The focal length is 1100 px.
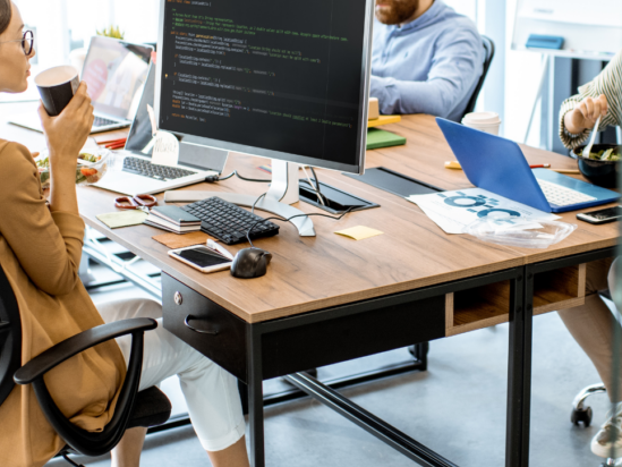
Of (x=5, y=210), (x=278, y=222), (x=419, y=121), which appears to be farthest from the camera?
(x=419, y=121)

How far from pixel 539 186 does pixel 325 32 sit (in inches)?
20.7

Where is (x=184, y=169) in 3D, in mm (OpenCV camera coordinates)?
(-288, -147, 2523)

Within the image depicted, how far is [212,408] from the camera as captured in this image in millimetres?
2130

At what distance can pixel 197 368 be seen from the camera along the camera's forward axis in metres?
2.10

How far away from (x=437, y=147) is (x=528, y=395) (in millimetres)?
885

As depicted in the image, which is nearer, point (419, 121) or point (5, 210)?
point (5, 210)

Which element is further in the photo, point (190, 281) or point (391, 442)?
point (391, 442)

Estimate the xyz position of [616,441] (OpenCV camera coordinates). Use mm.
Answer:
(227, 154, 816)

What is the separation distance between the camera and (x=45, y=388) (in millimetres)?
1751

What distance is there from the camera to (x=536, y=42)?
13.6ft

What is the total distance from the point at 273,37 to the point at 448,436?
3.65 ft

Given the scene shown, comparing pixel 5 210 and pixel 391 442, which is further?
pixel 391 442

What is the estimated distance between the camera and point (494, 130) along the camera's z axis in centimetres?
252

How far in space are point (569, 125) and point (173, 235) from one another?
0.96 metres

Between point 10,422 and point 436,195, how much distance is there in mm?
963

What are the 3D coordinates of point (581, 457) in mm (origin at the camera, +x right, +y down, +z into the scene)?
(628, 518, 2558)

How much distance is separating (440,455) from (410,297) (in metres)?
0.83

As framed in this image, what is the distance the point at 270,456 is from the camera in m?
2.65

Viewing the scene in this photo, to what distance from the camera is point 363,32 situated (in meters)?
2.01

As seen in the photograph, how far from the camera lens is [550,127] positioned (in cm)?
468

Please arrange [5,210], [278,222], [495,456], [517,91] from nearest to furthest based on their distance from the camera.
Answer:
[5,210] < [278,222] < [495,456] < [517,91]

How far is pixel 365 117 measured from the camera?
2048 millimetres
